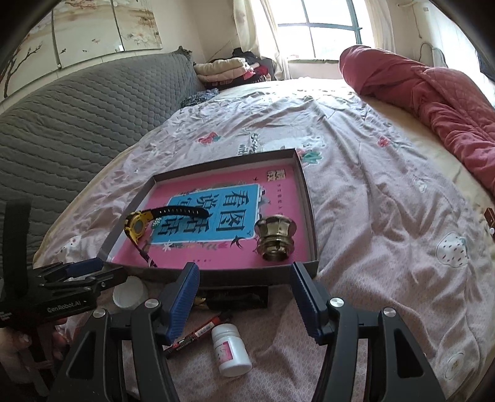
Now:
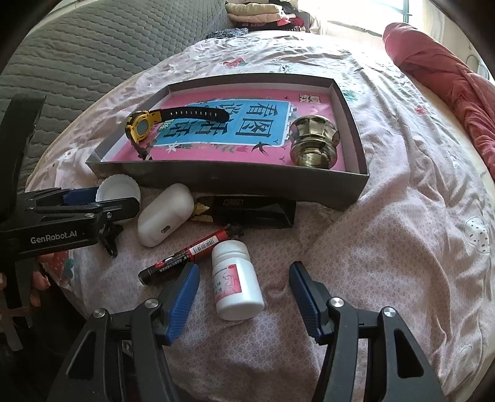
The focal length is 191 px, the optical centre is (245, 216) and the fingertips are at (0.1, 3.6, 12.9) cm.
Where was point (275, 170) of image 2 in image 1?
[246, 271]
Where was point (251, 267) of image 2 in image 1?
[240, 340]
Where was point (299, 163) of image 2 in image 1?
[264, 257]
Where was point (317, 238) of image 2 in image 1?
[286, 308]
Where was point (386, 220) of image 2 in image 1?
[344, 285]
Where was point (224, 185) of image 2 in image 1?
[212, 282]
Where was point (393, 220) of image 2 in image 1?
[350, 283]
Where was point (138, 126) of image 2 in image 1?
[134, 227]
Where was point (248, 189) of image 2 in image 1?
[231, 283]
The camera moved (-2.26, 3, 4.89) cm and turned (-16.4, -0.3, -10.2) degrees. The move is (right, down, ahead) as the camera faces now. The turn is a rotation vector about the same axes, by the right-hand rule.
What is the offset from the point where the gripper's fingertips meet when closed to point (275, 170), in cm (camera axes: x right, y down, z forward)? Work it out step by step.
In image 1: (246, 271)
Lens distortion: small
With the camera's turn undone = (246, 271) rotated by (16.4, 0.3, 10.2) degrees = (242, 215)
Disparity in y = 215 − 170 = 45 px
Pixels from centre = 215 − 216 = -1 px
Depth = (focal length × move down − pixels from centre × move ahead) ÷ disparity = (191 × 3 − (-1) × 4.89) ÷ 45 = (573 − (-4.89)) ÷ 45 = 577.89 ÷ 45 = 12.8 cm
Right of the camera = (x − centre x) × depth ÷ focal length = (275 − 245) × 12.8 ÷ 191 = 2.0 cm
Down from the camera = (y − centre y) × depth ÷ focal length = (170 − 216) × 12.8 ÷ 191 = -3.1 cm
Offset = (right, down, depth) − fingertips = (2.0, -3.1, 12.8) − (0.1, 3.6, 12.9) = (1.9, -6.7, -0.1) cm
Would closing now pinch that exact spot? no
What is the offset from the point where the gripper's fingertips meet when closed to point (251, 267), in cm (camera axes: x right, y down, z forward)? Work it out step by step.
In image 1: (240, 340)
Lens distortion: too large to triangulate
Estimated depth ≈ 10.8 cm
Right of the camera = (x − centre x) × depth ÷ focal length = (251 − 245) × 10.8 ÷ 191 = 0.3 cm
Down from the camera = (y − centre y) × depth ÷ focal length = (267 − 216) × 10.8 ÷ 191 = 2.9 cm
Offset = (right, down, depth) − fingertips = (0.3, 2.9, 10.8) − (0.1, 3.6, 12.9) = (0.2, -0.7, -2.1) cm
Would closing now pinch that exact spot? maybe
